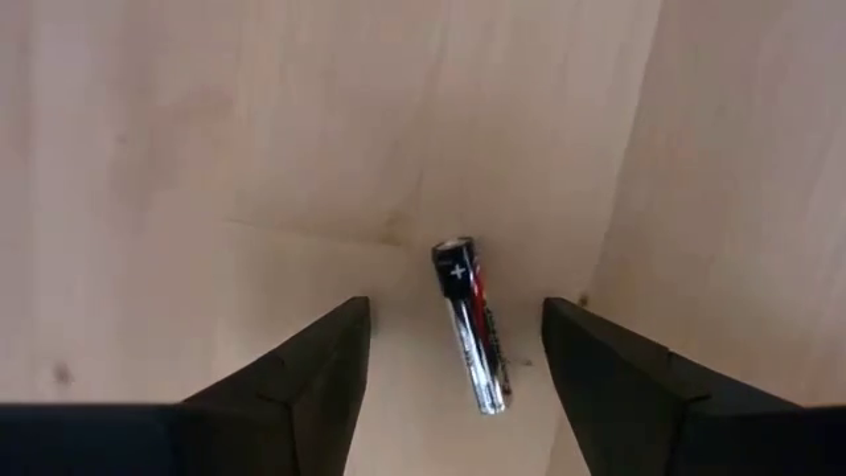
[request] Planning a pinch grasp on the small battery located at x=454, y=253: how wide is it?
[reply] 1.0 cm
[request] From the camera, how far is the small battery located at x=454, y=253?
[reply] About 10.3 cm.
